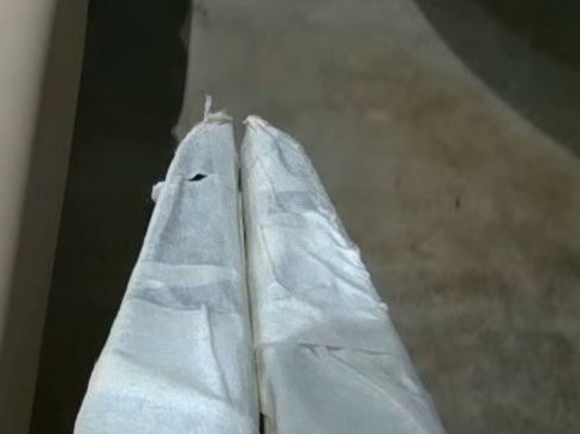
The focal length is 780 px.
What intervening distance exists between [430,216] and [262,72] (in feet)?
0.886

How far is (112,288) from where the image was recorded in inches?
31.64

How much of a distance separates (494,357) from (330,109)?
341 millimetres

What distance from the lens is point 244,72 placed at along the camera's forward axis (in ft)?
3.218

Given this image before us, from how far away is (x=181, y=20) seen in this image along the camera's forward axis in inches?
39.58

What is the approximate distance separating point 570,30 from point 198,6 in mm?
507

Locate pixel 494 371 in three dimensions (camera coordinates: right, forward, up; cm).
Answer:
(20.2, 84.7, -15.7)

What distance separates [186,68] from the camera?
96.6cm

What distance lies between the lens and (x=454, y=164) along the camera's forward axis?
97.1 centimetres

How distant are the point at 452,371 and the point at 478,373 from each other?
0.089 feet

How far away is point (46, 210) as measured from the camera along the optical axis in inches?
16.94

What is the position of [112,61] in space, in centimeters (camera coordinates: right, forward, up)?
(-22.3, 95.0, 19.3)

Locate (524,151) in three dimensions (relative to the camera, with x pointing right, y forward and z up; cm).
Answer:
(27.6, 100.1, 8.0)

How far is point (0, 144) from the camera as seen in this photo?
0.376 metres

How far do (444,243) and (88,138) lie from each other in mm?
422

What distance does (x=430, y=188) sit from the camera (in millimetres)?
946

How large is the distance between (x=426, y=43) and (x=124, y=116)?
0.418 m

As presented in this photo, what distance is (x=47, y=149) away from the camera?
0.425 m
